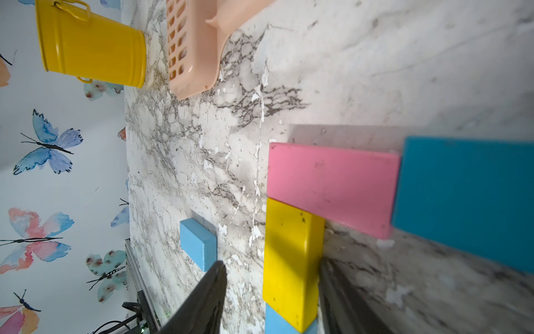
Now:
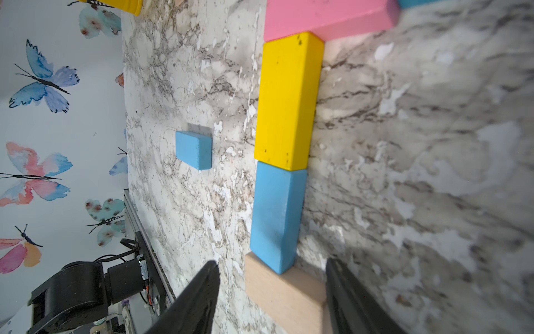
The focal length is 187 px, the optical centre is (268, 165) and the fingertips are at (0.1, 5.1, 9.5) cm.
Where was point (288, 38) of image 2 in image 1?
[291, 207]
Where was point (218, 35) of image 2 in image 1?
[220, 145]
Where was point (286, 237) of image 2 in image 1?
out of view
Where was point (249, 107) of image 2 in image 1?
[253, 227]
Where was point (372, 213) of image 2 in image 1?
out of view
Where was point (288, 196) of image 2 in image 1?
out of view
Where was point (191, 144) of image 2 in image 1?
[197, 244]
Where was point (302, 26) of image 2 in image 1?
[305, 206]
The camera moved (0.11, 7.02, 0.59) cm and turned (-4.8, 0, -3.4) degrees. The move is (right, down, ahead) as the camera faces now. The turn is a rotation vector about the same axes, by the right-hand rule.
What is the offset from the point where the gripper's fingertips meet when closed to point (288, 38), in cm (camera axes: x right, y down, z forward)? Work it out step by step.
Match in image 1: (291, 207)
Lens distortion: small, but non-square pixels can throw off triangulation
Estimated depth ≈ 9.0 cm
Right of the camera ≈ 1.0 cm
Down from the camera ≈ -5.7 cm
Offset = (right, down, depth) - fingertips = (1.0, -5.7, 9.0) - (0.1, 5.1, 9.5) = (0.9, -10.8, -0.5) cm
Is that point where the fingertips would close? no
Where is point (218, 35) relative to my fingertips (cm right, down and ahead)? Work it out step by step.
Match in image 1: (220, 145)
Lens distortion: small, but non-square pixels can throw off triangulation
Estimated depth ≈ 15.9 cm
Right of the camera ≈ -4.3 cm
Down from the camera ≈ -10.4 cm
Offset = (right, down, depth) - fingertips = (-4.3, -10.4, 15.9) - (0.1, 5.1, 9.5) = (-4.4, -15.5, 6.4) cm
Is that point where the fingertips would close? no
